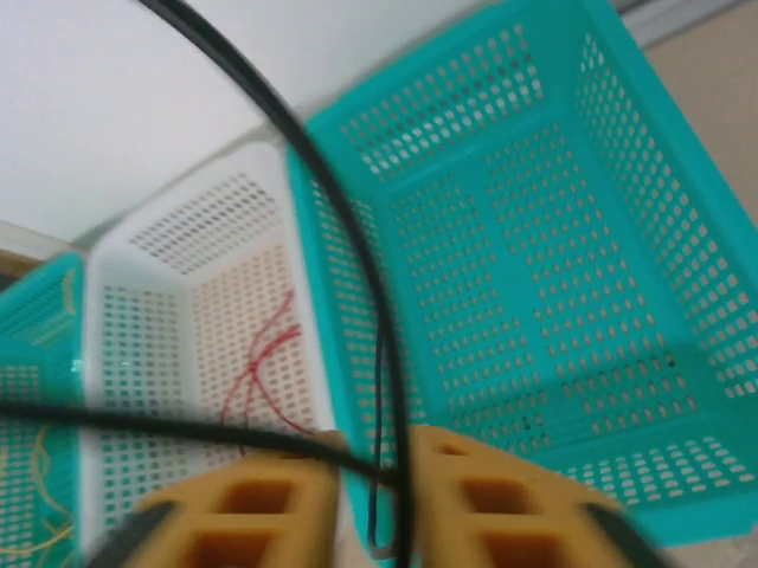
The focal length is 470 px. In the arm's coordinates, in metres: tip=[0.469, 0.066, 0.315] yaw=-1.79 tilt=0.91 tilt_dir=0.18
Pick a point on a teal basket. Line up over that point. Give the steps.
Teal basket: at (564, 243)
Where the gripper would land: (562, 449)
Error right in the picture ~ 0.021 m
Error up in the picture ~ 0.157 m
Picture right, in the arm's axes = (cos(yaw), sin(yaw)) = (cos(-1.79), sin(-1.79)) = (-0.217, -0.976)
Picture up, in the arm's axes = (-sin(yaw), cos(yaw)) = (0.976, -0.217)
Move = error right * picture right + error up * picture up = 0.021 * (-0.217, -0.976) + 0.157 * (0.976, -0.217) = (0.149, -0.055) m
Target = tip + move = (0.469, 0.066) + (0.149, -0.055) = (0.618, 0.011) m
Distance to move = sqrt(0.149**2 + (-0.055)**2) = 0.159 m
Already lined up (within 0.02 m)? 0.159 >= 0.02, so no
